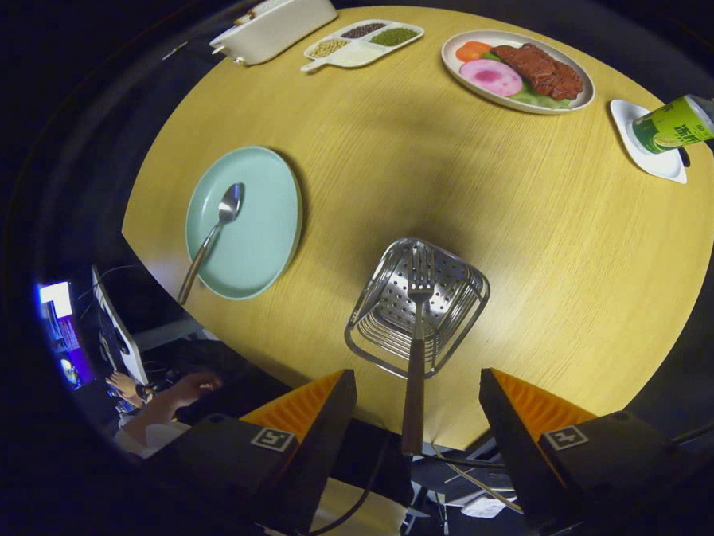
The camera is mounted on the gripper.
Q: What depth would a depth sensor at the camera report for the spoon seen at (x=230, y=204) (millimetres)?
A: 317
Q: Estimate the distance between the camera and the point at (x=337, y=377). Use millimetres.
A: 133
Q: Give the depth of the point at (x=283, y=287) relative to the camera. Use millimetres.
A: 307
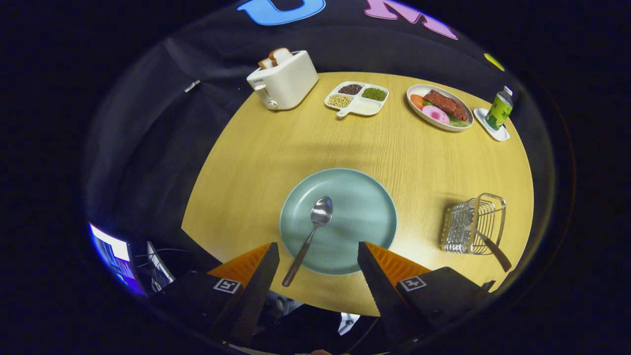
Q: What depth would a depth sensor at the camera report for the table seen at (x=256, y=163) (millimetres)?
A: 383
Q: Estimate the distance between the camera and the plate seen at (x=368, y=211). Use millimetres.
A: 264
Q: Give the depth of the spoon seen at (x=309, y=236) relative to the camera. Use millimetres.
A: 264
